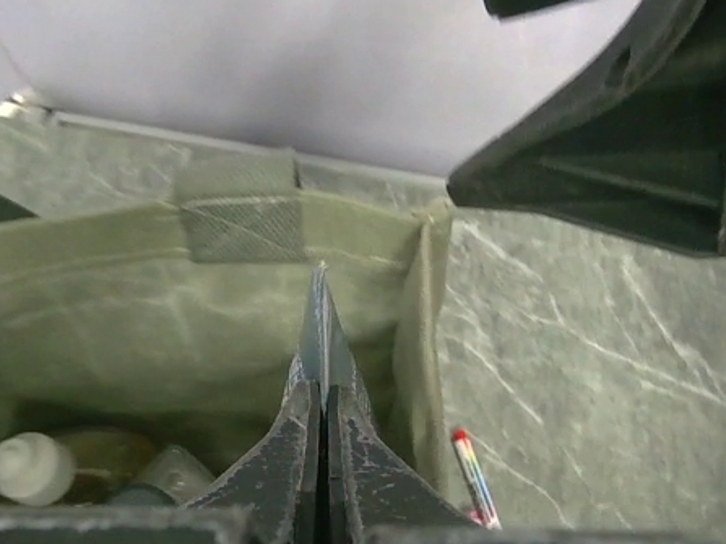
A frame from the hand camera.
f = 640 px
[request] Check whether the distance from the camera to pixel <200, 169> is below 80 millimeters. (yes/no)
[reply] no
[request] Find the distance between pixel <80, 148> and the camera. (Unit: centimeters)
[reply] 59.8 centimeters
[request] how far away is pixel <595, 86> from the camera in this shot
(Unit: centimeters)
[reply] 14.7 centimeters
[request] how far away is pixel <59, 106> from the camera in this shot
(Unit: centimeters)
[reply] 65.8 centimeters
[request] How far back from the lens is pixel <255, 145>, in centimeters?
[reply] 64.3 centimeters
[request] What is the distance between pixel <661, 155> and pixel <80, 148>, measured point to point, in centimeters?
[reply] 55.9 centimeters
